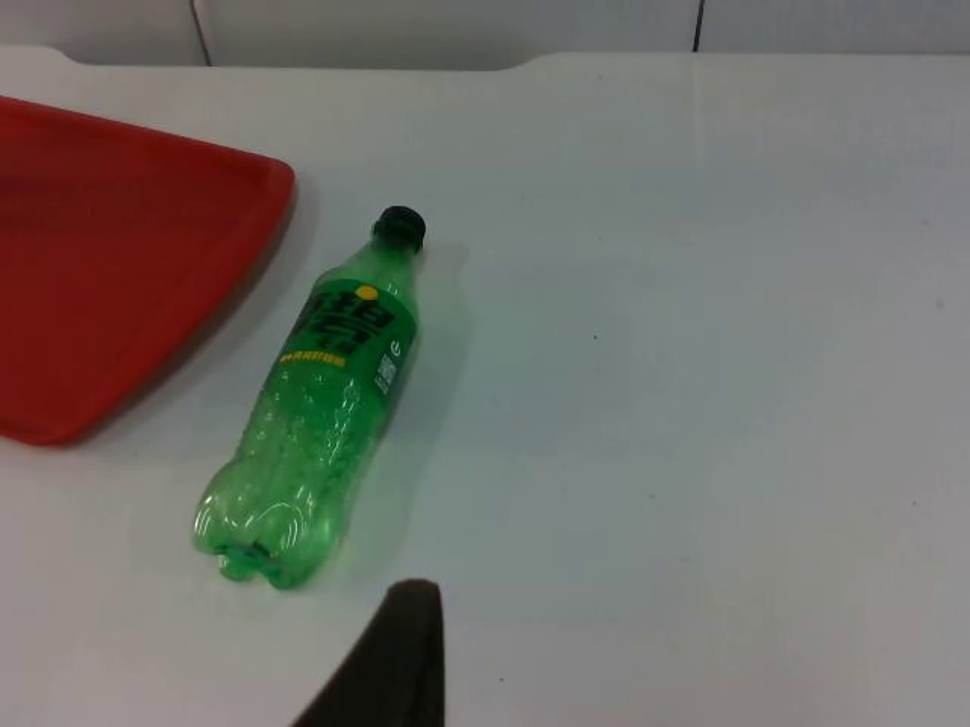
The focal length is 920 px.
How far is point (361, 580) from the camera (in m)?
0.434
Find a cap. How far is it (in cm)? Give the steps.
Pixel: (402, 226)
Edges: (381, 216), (424, 236)
Size in pixels = √((424 - 381)² + (236 - 216)²) = 47 px
Physical size ≈ 2.8 cm
Distance = focal length × physical size / size in pixels = 920 × 2.8 / 47 = 54.8 cm
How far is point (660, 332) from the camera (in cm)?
53.0
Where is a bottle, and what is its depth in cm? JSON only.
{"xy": [275, 511], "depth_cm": 40.6}
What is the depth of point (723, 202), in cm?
60.5
